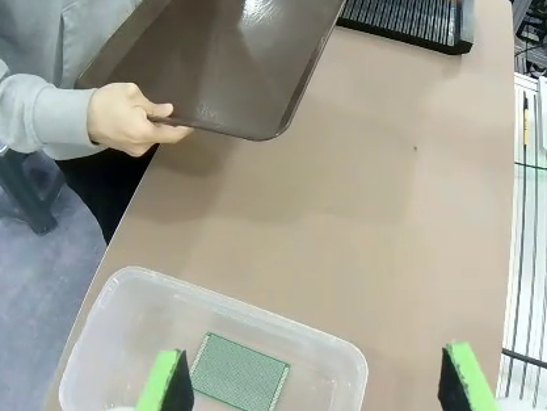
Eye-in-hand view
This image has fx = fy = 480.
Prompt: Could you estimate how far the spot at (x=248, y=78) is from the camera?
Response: 23in

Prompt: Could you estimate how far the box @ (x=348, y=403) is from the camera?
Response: 20in

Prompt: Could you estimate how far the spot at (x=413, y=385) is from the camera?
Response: 23in

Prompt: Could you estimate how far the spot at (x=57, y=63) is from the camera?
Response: 23in

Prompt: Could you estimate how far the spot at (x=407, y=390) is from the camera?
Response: 23in

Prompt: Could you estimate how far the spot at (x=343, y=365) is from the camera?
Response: 21in

